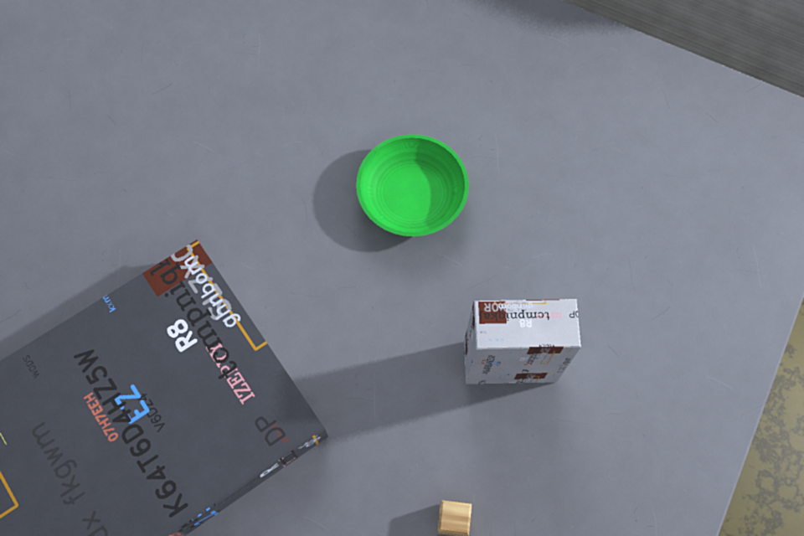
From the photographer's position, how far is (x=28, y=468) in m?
0.619

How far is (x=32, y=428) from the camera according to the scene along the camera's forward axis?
24.72 inches

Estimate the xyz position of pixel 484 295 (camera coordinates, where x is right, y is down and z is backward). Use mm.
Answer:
(62, 20, -694)

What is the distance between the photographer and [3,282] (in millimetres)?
695

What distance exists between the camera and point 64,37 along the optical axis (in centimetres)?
77.0

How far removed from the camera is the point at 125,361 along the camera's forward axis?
64.4 cm

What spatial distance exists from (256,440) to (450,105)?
12.15 inches

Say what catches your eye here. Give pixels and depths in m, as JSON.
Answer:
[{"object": "block", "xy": [454, 518], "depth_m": 0.617}]

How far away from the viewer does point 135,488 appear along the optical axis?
61.4 centimetres

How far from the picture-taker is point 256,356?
64.6 centimetres

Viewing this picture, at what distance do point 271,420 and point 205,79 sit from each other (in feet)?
0.971

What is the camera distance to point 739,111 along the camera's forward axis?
0.749m

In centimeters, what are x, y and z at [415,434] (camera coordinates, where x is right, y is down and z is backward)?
(1.0, 11.8, -65.7)

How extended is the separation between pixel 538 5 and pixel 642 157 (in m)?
0.162

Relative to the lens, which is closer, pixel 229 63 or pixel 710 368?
pixel 710 368

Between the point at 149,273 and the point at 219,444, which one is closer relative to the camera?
the point at 219,444

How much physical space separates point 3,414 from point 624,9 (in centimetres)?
68.1

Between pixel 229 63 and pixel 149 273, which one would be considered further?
pixel 229 63
